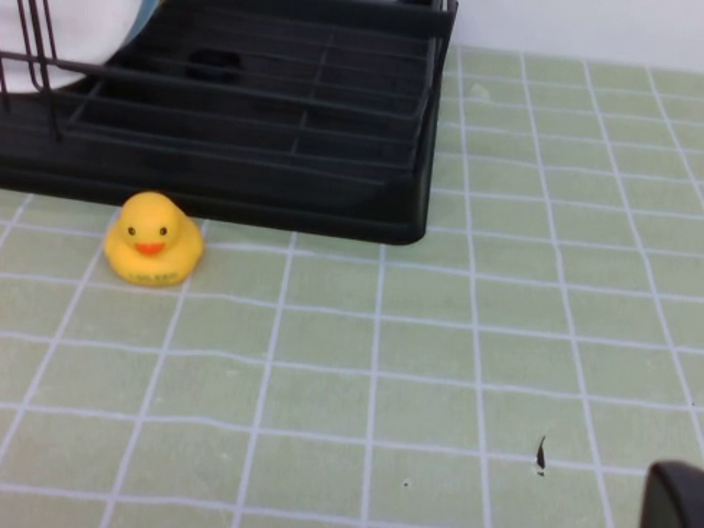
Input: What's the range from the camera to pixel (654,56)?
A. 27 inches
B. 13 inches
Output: A
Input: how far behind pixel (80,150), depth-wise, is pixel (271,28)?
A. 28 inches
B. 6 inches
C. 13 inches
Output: B
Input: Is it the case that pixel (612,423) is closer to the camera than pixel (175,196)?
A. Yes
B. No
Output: A
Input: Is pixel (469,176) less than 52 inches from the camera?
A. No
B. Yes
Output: B
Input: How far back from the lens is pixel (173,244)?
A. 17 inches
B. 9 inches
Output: A
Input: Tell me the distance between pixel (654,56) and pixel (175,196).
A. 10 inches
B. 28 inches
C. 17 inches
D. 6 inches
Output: C
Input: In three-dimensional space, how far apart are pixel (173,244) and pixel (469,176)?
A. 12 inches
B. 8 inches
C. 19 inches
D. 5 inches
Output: B
